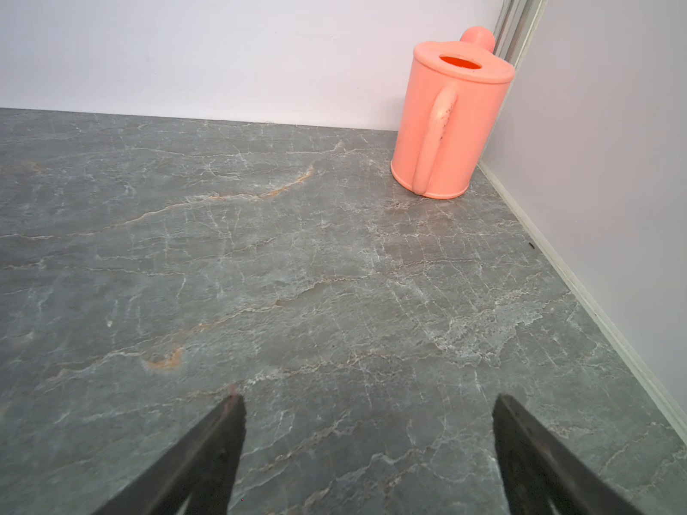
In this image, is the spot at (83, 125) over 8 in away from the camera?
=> Yep.
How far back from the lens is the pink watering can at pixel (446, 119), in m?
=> 0.241 m.
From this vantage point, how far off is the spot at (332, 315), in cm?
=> 20.3 cm.
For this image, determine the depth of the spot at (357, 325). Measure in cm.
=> 19.9 cm.
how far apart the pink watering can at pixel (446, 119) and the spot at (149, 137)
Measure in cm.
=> 32.6 cm.
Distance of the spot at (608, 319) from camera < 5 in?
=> Nope.
